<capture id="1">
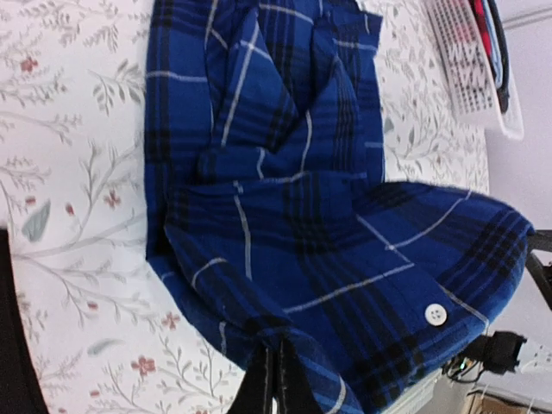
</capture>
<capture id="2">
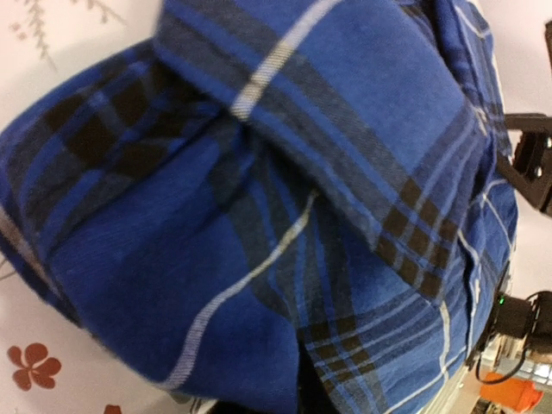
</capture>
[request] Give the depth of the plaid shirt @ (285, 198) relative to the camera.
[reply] Roughly 0.071 m.
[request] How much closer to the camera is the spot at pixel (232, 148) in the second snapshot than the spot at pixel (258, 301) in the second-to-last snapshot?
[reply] 0.059 m.
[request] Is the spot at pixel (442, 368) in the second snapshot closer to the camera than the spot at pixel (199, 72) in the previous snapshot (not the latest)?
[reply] Yes.
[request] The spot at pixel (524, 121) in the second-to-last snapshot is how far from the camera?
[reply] Roughly 0.534 m.
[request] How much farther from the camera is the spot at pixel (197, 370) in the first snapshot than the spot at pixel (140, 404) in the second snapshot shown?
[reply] 0.147 m.
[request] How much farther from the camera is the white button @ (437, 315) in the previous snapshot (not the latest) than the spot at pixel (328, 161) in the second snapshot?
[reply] 0.083 m.
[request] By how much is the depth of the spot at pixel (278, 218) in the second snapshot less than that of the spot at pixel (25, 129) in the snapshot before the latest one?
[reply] 0.083 m.
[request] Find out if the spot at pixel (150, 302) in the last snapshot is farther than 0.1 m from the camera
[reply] No.
